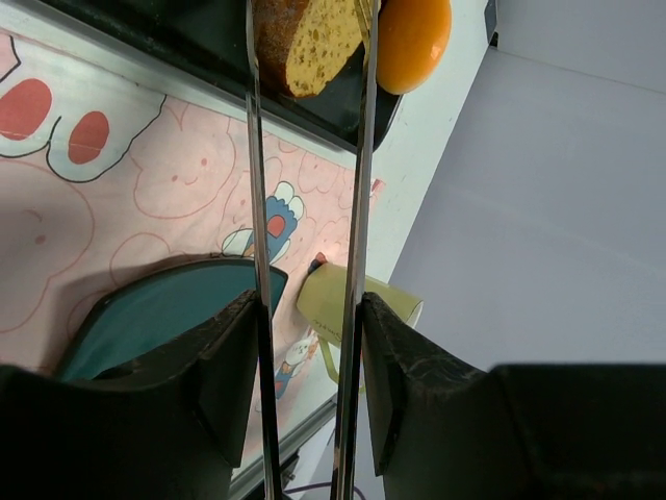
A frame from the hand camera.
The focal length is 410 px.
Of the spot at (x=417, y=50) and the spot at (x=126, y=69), the spot at (x=417, y=50) is higher.
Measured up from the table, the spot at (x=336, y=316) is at 0.049 metres.
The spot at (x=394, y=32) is 0.019 metres above the table.
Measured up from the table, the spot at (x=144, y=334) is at 0.018 metres.
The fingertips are 0.107 metres off the table.
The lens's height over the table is 0.160 metres.
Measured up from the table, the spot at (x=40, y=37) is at 0.000 metres.
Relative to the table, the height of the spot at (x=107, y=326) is 0.020 metres.
